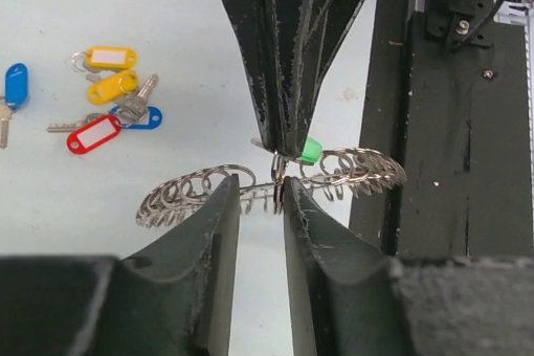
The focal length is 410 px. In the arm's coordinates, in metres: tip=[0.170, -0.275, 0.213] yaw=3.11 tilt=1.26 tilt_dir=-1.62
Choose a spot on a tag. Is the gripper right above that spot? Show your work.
Tag: at (104, 129)
Going straight down, the gripper lands at: (252, 250)
Gap right in the picture ~ -0.130 m
Gap up in the picture ~ 0.101 m
Picture right, in the arm's axes = (cos(yaw), sin(yaw)) = (cos(3.11), sin(3.11)) = (-1.000, 0.032)
Picture up, in the arm's axes = (-sin(yaw), cos(yaw)) = (-0.032, -1.000)
Move = gap right * picture right + gap up * picture up = -0.130 * (-1.000, 0.032) + 0.101 * (-0.032, -1.000) = (0.127, -0.105) m
Goal = tip + move = (0.170, -0.275) + (0.127, -0.105) = (0.297, -0.380) m
Length of the move = sqrt(0.127**2 + (-0.105)**2) = 0.165 m
Lined up (within 0.02 m)? 0.165 >= 0.02, so no
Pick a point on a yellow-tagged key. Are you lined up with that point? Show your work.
Yellow-tagged key: at (108, 89)
Going straight down, the gripper lands at: (252, 250)
Gap right in the picture ~ -0.134 m
Gap up in the picture ~ 0.142 m
Picture right, in the arm's axes = (cos(yaw), sin(yaw)) = (cos(3.11), sin(3.11)) = (-1.000, 0.032)
Picture up, in the arm's axes = (-sin(yaw), cos(yaw)) = (-0.032, -1.000)
Move = gap right * picture right + gap up * picture up = -0.134 * (-1.000, 0.032) + 0.142 * (-0.032, -1.000) = (0.129, -0.146) m
Goal = tip + move = (0.170, -0.275) + (0.129, -0.146) = (0.299, -0.421) m
Length of the move = sqrt(0.129**2 + (-0.146)**2) = 0.195 m
Lined up (within 0.02 m)? 0.195 >= 0.02, so no
